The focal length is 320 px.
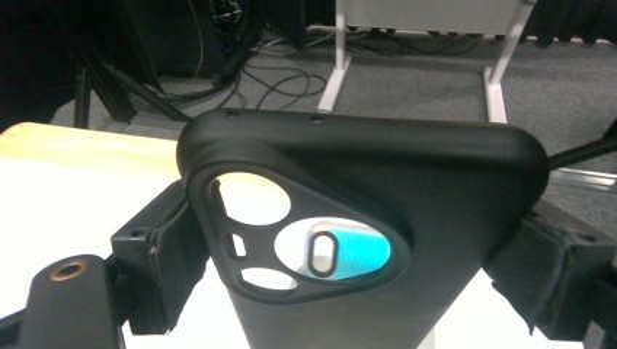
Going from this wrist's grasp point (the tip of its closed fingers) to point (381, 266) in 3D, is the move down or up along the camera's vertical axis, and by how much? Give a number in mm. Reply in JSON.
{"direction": "down", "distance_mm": 18}

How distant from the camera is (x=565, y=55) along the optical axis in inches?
65.82

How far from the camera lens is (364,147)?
0.064m

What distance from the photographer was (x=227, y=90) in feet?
5.451

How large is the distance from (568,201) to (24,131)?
1.522m

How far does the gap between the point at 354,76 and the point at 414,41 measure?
0.505 m

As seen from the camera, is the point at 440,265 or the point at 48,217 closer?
the point at 440,265

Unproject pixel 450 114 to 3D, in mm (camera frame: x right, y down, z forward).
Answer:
(649, -271, 1436)

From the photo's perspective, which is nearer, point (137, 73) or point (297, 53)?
point (137, 73)

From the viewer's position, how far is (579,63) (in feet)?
5.317

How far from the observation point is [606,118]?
1361 mm

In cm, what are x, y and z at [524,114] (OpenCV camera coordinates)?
(97.0, -26.7, 140.6)

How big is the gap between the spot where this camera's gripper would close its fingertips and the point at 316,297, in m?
0.036

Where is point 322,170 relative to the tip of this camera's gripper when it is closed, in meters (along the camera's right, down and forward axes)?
(-0.006, -0.007, -0.046)

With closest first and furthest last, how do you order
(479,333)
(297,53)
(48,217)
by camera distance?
1. (479,333)
2. (48,217)
3. (297,53)

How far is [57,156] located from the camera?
1.567 ft

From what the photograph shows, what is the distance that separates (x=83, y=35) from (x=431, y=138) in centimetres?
159.9

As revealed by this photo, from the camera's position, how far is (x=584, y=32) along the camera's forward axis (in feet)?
5.471

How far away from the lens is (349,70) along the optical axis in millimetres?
1716

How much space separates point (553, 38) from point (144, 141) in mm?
2120

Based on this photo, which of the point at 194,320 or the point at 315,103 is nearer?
the point at 194,320

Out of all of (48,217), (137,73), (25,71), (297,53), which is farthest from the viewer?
(297,53)

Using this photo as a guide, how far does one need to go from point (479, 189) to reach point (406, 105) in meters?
1.524

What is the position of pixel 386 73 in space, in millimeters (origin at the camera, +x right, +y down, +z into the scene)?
(416, -532, 1673)

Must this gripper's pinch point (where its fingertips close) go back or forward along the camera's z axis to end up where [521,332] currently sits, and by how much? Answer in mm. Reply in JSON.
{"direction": "forward", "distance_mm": 164}

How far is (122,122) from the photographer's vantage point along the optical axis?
1541mm
